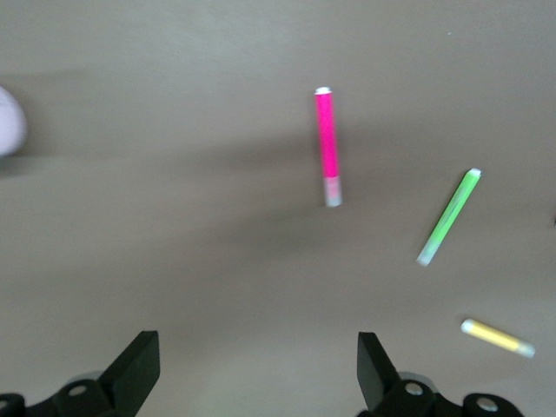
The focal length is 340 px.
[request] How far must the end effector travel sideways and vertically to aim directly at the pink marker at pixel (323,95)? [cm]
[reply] Correction is 5.6 centimetres to the right and 16.9 centimetres up.
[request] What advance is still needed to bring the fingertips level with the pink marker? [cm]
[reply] About 20.9 centimetres.
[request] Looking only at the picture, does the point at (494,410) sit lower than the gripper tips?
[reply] Yes.
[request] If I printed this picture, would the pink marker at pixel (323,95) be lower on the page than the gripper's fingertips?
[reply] No.
